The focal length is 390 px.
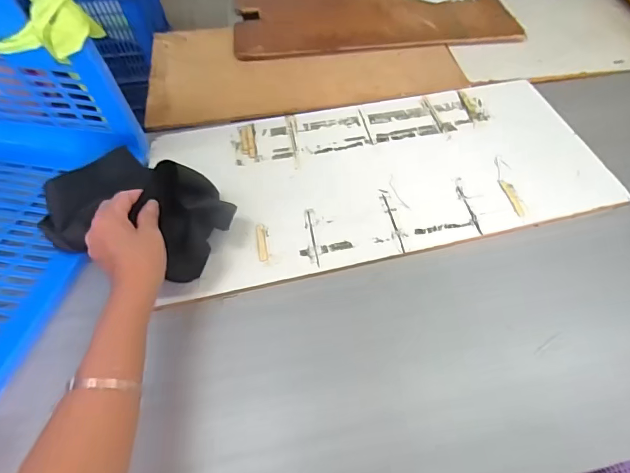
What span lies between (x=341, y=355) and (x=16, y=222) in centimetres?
46.7

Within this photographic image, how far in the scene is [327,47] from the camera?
76.9cm

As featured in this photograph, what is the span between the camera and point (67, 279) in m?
0.515

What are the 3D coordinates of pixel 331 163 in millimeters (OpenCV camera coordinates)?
(27, -113, 612)

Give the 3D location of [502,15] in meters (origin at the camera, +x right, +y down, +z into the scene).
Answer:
(0.405, -0.476, 0.808)

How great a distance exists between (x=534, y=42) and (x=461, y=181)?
438mm

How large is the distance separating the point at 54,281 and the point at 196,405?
23.3cm

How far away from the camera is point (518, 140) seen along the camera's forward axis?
1.999ft

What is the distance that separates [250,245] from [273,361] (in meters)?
0.152

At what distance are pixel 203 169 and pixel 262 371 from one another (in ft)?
1.021

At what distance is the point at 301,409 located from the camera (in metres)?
0.471

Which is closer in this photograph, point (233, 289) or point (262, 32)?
point (233, 289)

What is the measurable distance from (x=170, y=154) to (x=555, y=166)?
0.598 m

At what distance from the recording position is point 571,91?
694 mm

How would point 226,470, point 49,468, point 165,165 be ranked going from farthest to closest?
point 165,165 > point 226,470 > point 49,468

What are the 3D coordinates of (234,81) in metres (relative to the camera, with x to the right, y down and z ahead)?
(-0.146, -0.285, 0.744)

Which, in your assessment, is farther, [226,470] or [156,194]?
[156,194]

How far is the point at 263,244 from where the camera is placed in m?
0.534

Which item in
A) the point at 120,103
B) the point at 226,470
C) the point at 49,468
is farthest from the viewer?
the point at 120,103

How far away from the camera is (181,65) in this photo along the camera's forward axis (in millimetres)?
768

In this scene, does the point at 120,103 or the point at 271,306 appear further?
the point at 120,103

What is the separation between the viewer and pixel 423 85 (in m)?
0.702

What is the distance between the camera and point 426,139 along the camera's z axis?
0.628 metres
